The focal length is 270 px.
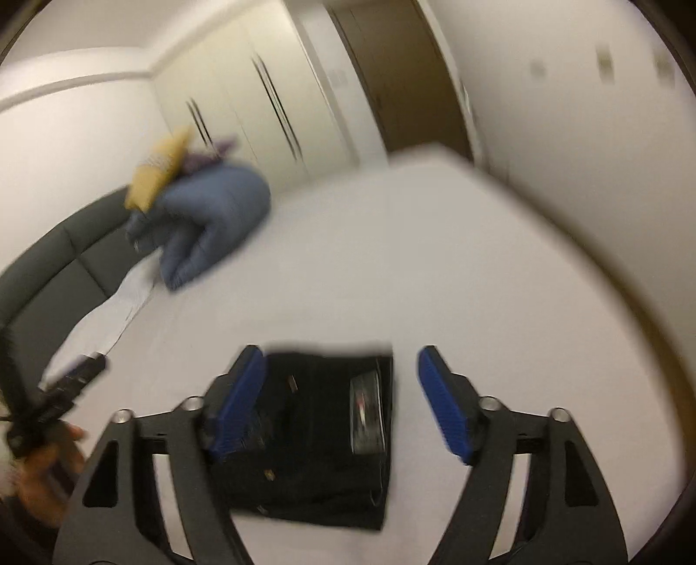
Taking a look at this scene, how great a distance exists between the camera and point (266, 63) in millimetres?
1726

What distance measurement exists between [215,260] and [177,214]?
0.237 meters

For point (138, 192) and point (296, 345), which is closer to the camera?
point (296, 345)

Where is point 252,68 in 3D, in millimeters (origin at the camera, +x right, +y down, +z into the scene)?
(-838, -1915, 1741)

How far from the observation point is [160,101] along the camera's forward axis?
6.014ft

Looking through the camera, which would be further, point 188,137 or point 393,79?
point 393,79

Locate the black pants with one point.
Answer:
[317, 439]

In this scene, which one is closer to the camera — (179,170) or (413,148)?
(179,170)

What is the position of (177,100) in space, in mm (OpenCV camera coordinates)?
(-1699, -1827, 1858)

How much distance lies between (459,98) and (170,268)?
3182mm

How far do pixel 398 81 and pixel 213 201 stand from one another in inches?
101.53

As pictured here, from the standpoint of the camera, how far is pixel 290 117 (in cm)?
205.1

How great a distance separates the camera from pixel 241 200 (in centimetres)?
102.4

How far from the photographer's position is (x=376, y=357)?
12.44 inches

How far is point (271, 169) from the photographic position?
2328 millimetres

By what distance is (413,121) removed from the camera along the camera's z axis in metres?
2.549

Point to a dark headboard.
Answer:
[52,270]

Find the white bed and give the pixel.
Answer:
(391, 283)

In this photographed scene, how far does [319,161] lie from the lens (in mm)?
2291

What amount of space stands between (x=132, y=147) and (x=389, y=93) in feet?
8.735
